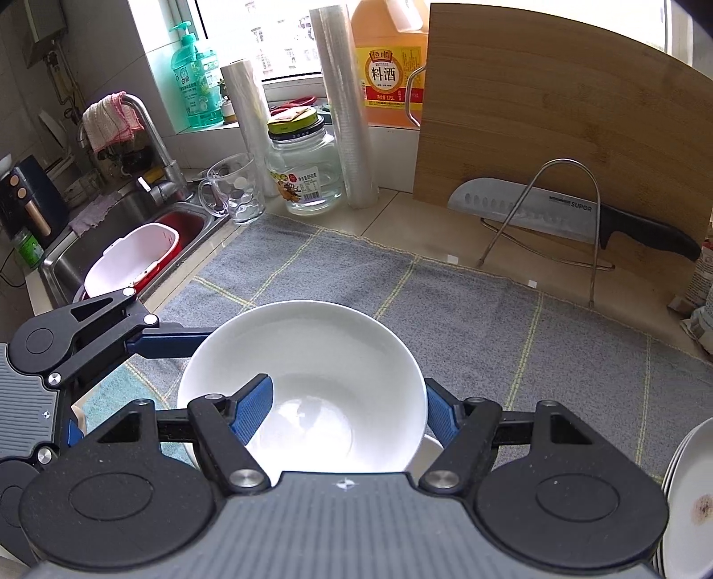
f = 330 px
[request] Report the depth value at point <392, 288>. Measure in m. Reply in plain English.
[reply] It's 0.359 m away.
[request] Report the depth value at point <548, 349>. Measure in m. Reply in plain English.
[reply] It's 0.275 m away.
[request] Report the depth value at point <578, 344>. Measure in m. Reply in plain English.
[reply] It's 0.269 m away.
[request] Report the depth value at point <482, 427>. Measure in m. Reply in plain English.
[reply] It's 0.076 m away.
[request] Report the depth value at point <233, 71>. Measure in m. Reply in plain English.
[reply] It's 0.379 m away.
